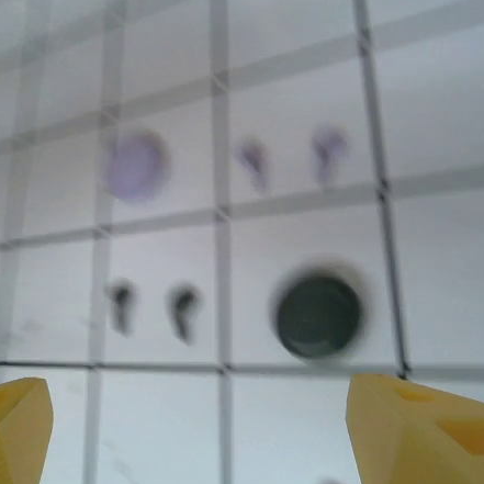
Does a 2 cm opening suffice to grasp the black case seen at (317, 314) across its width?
nope

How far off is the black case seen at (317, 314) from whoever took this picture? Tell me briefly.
Estimated at 23.1 cm.

